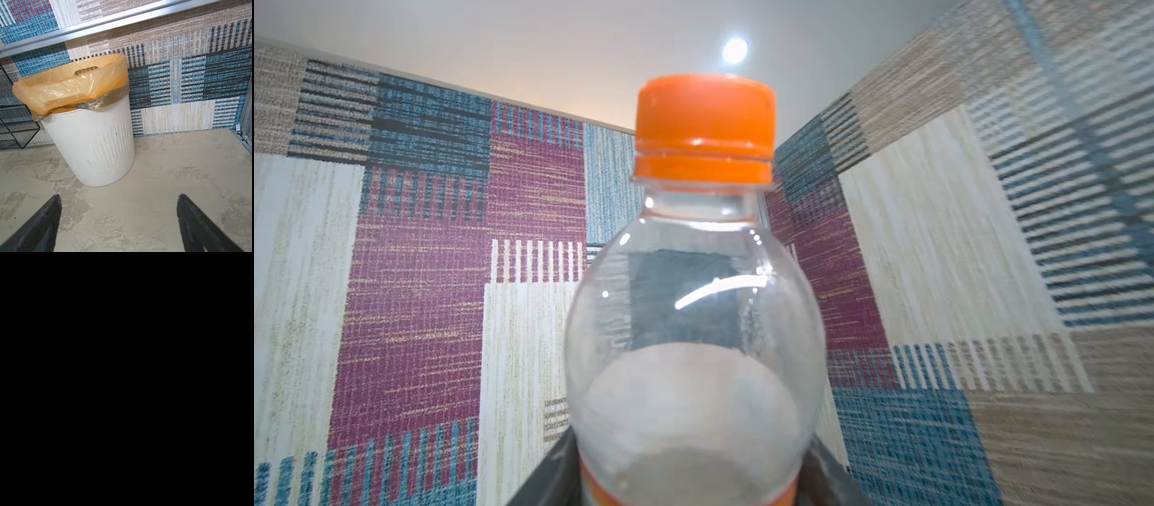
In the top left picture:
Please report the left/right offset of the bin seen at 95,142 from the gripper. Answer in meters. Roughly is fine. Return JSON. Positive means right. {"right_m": -0.05}
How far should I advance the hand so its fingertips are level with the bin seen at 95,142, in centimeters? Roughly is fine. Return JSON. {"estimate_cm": 21}
